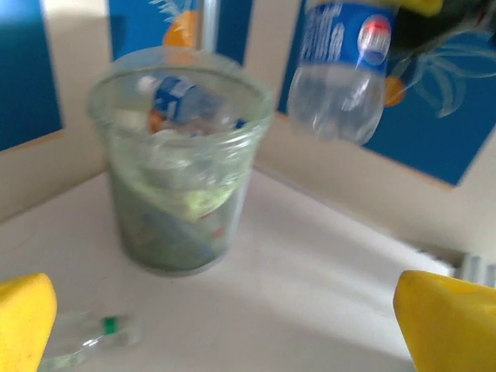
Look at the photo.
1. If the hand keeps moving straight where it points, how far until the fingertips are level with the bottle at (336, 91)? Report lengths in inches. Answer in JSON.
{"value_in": 5.8}
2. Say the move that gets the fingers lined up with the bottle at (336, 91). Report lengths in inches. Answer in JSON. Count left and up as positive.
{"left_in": -2.9, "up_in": 0.7}
